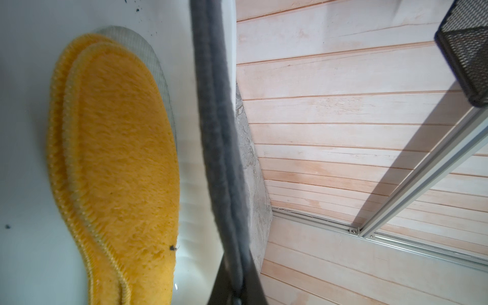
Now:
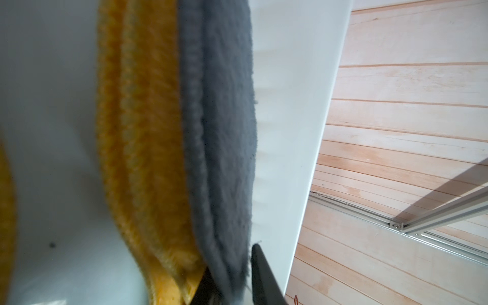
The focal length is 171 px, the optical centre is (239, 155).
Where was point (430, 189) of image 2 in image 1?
[368, 193]
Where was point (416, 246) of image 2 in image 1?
[373, 247]
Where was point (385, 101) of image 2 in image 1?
[313, 123]
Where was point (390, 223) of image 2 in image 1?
[349, 229]
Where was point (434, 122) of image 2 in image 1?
[351, 136]
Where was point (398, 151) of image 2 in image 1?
[336, 163]
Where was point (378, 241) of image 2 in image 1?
[342, 248]
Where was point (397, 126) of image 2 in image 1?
[328, 142]
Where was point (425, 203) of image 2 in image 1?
[369, 206]
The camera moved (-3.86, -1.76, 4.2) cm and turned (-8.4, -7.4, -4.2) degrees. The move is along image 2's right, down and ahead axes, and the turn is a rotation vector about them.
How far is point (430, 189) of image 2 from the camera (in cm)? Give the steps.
Same point in image 1: (368, 193)
Lens distortion: small
Corrected for the turn = (368, 193) rotated by (8.4, 7.4, 4.2) degrees = (400, 181)
Shift in x = 400 - 430 = -30 px
Pixels from centre = 400 - 239 = 161 px
Depth = (focal length · move right - pixels from centre · move ahead) / shift = (171 · (-3.86) - 161 · 4.2) / (-30) = (-660.06 - 676.2) / (-30) = -1336.26 / (-30) = 44.5 cm
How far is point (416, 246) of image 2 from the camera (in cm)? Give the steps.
Same point in image 1: (373, 247)
Lens distortion: small, but non-square pixels can throw off triangulation
Depth ≈ 61.4 cm
